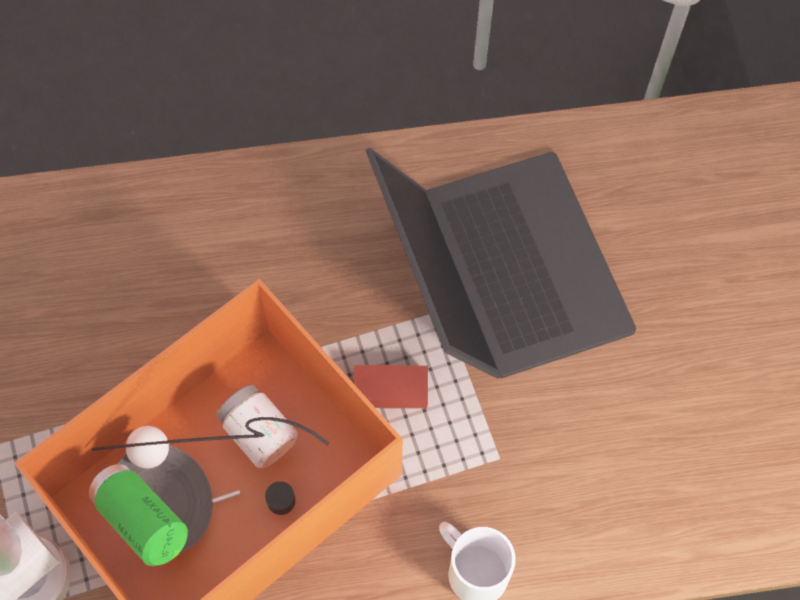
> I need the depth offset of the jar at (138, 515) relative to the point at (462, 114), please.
approx. -3.9 feet
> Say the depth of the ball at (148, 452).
approx. 5.6 feet
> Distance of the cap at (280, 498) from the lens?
approx. 5.9 feet
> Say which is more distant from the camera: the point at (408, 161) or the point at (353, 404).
the point at (408, 161)
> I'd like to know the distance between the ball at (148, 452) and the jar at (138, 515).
approx. 0.4 feet
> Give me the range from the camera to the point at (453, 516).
approx. 6.0 feet
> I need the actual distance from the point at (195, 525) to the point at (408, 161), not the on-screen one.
approx. 2.2 feet
